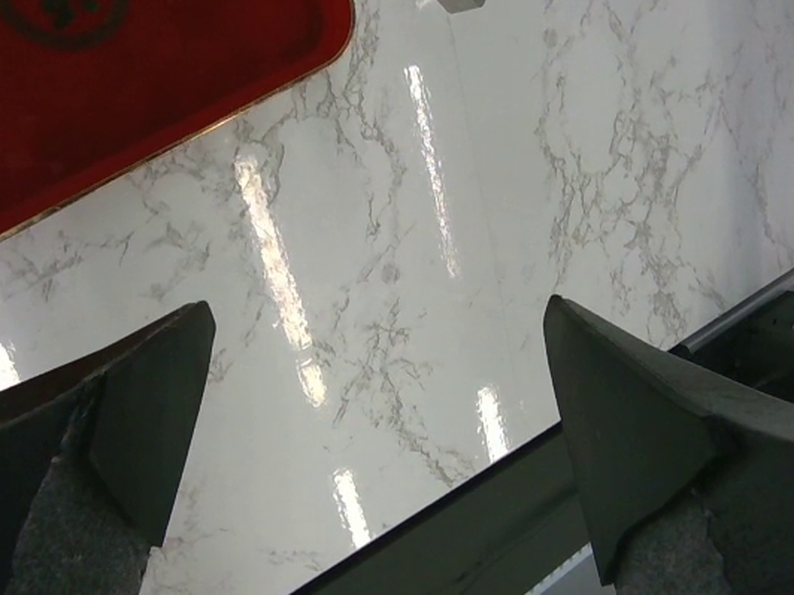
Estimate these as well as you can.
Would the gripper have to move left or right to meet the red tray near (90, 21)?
For alignment with the red tray, the direction of travel is left.
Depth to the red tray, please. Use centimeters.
The depth of the red tray is 25.8 cm.
